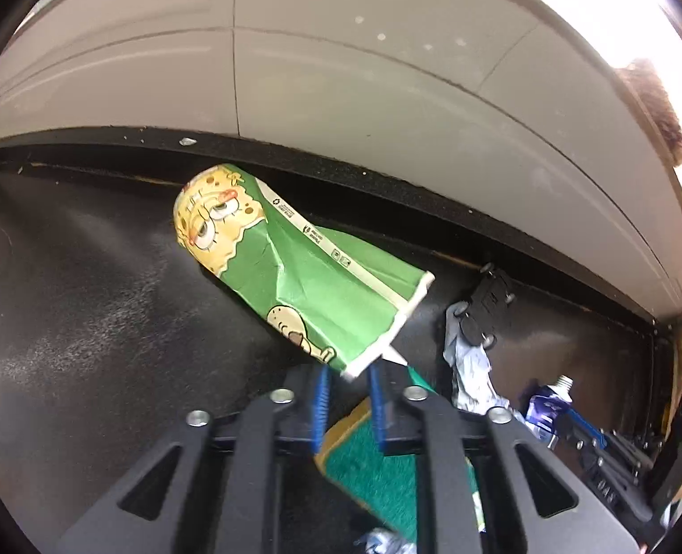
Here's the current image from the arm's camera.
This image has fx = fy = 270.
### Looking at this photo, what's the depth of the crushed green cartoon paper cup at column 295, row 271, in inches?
4 inches

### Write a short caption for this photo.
Gripper reaching for a crumpled cartoon cup

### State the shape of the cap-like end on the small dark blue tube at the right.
Short and cylindrical

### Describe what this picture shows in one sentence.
A dark gripper with blue-tipped fingers reaches toward a crumpled green cartoon paper cup lying on a worn black surface, with a green piece of material, crumpled foil-like scraps and a small dark blue tube nearby.

